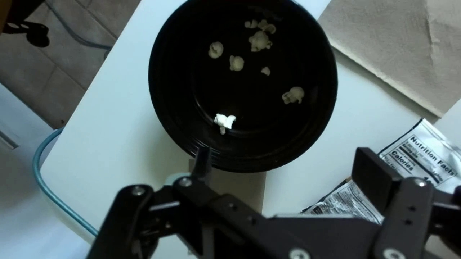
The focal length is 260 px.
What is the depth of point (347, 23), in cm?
26.1
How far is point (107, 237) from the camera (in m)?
0.083
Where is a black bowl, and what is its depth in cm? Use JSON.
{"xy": [199, 90], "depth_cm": 31.3}
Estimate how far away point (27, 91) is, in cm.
138.1
